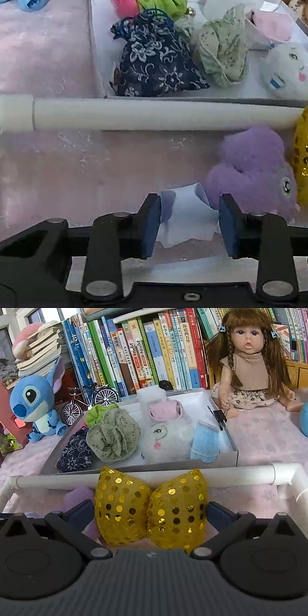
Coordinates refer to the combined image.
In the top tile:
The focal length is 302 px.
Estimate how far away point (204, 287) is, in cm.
6.1
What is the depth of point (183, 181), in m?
0.217
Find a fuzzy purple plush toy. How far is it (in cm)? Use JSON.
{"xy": [252, 173], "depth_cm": 19.9}
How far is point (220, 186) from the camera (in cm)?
19.1
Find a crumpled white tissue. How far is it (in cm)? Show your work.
Location: (189, 217)
Endpoints: (180, 187), (189, 240)
Apparent span = √((189 - 180)² + (240 - 187)²) = 54 px
Real span ≈ 2.7 cm
Depth = focal length · real span / apparent span = 302 · 2.7 / 54 = 15.1 cm
